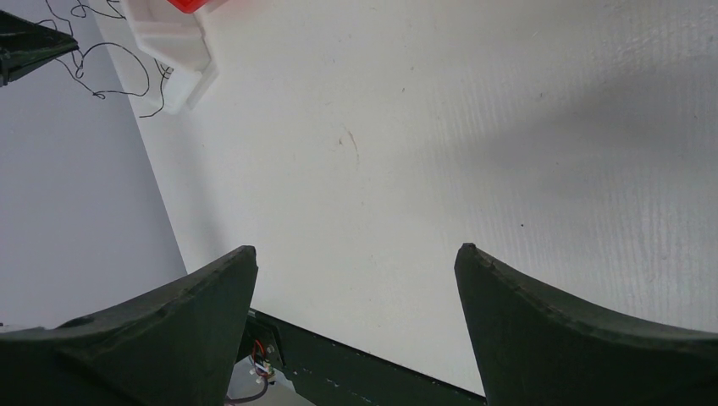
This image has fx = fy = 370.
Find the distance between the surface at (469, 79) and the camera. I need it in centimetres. around 23.6 centimetres
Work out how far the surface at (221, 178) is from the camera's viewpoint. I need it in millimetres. around 535 millimetres
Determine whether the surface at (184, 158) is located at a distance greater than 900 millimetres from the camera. no
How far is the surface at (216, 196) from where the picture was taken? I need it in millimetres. around 566 millimetres
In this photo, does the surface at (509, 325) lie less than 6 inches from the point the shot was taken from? yes
